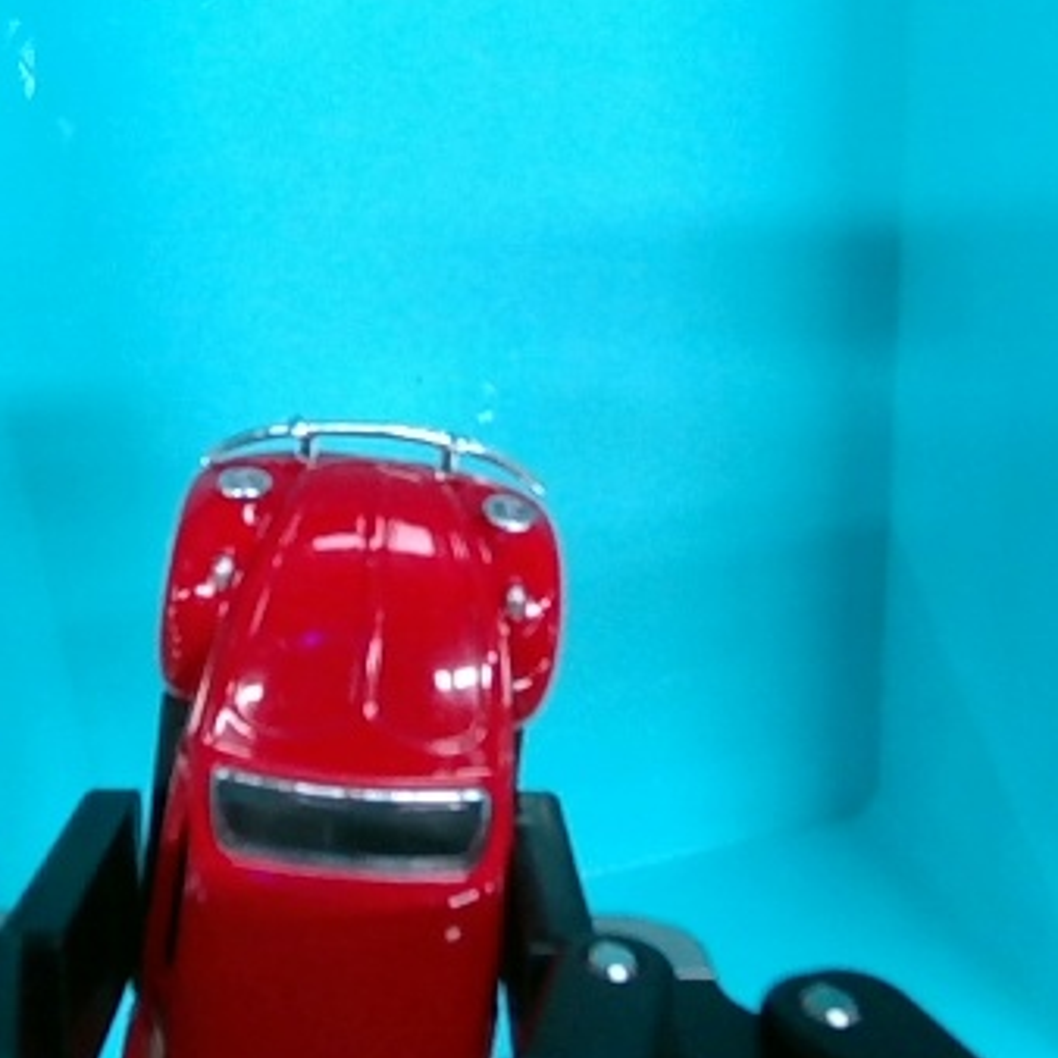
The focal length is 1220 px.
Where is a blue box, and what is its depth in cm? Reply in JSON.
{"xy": [734, 92], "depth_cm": 28.3}
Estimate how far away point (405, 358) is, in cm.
28.8
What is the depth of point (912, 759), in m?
0.34
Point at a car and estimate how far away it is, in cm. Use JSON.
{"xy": [367, 577], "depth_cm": 14.1}
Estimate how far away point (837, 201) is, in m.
0.30
